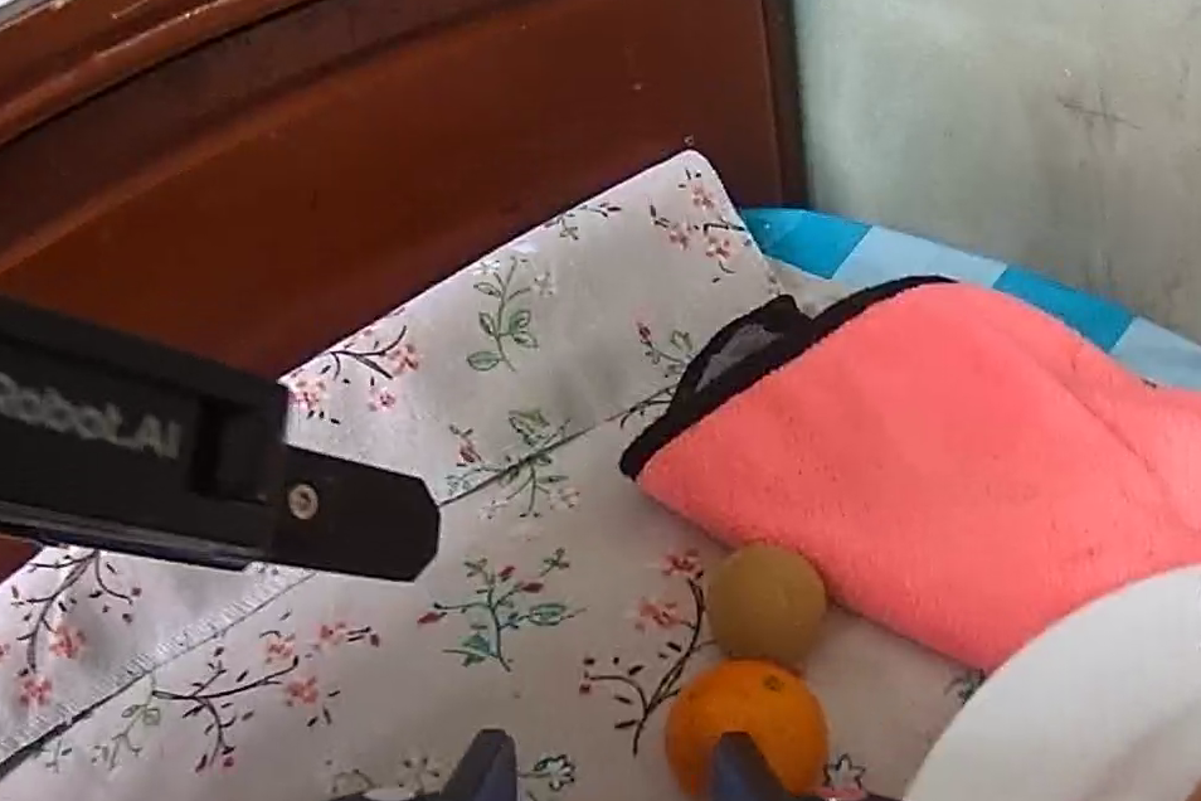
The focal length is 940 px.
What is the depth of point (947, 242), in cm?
37.0
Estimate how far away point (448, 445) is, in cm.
28.5
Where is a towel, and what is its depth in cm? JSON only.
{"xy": [973, 474], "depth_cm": 21.3}
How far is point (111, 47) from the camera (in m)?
0.197
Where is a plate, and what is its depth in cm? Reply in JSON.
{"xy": [1113, 712], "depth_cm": 17.0}
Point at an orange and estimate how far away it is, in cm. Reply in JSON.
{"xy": [763, 700], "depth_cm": 18.3}
